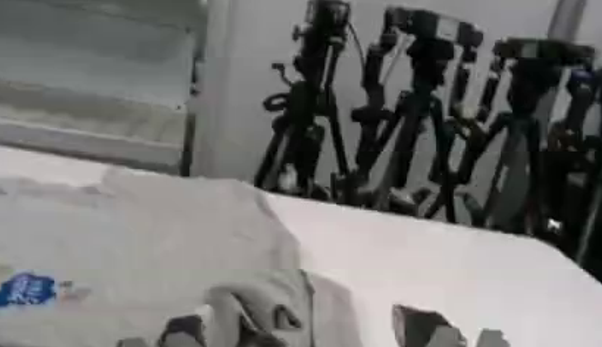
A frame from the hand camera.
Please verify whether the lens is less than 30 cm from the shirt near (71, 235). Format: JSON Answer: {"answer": false}
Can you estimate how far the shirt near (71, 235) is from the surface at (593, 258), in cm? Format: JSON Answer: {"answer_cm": 123.4}
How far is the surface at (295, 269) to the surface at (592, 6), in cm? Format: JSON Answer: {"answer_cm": 165.5}
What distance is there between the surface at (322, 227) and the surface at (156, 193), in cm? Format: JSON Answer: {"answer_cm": 17.9}
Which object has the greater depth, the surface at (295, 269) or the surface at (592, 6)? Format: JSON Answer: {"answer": "surface at (592, 6)"}
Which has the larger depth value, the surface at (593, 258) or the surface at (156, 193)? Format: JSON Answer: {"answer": "surface at (593, 258)"}
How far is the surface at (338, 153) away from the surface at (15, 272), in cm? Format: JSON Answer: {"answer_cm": 91.9}
